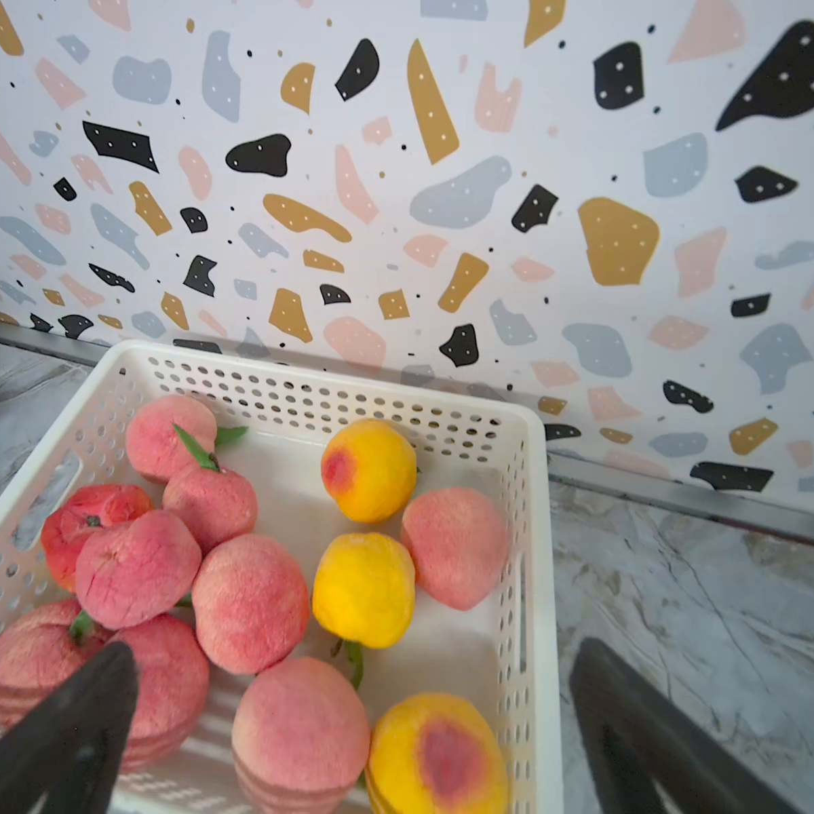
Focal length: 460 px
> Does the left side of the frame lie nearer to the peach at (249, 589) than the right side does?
yes
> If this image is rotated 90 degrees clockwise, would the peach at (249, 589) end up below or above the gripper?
above
